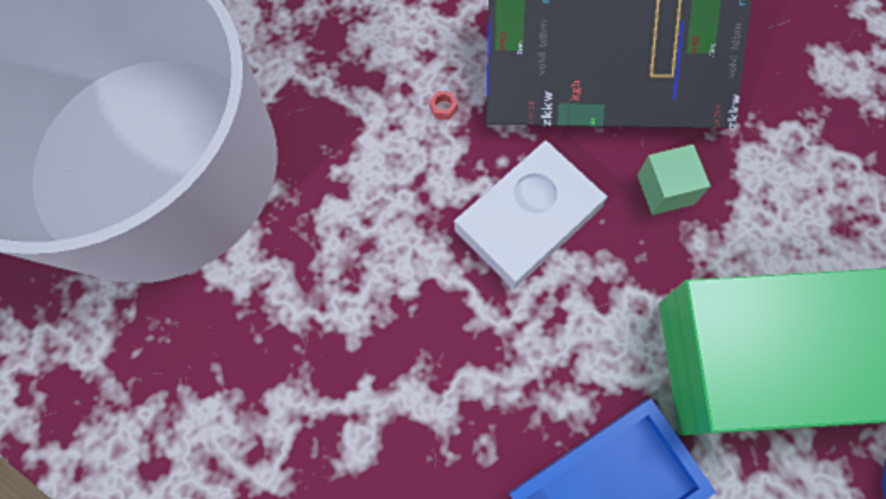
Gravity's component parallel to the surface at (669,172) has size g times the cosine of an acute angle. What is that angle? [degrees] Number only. 90
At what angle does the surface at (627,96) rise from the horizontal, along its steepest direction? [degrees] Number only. 34
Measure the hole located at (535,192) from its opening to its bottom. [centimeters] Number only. 0.5
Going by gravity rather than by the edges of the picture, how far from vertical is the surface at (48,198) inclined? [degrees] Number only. 90
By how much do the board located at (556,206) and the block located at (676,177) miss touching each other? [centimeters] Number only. 2.3
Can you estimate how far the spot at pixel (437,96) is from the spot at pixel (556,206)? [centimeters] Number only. 8.6
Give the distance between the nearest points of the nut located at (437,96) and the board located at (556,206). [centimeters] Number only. 4.6
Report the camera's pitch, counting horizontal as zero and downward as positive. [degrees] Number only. 72
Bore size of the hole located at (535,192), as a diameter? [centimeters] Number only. 2.0
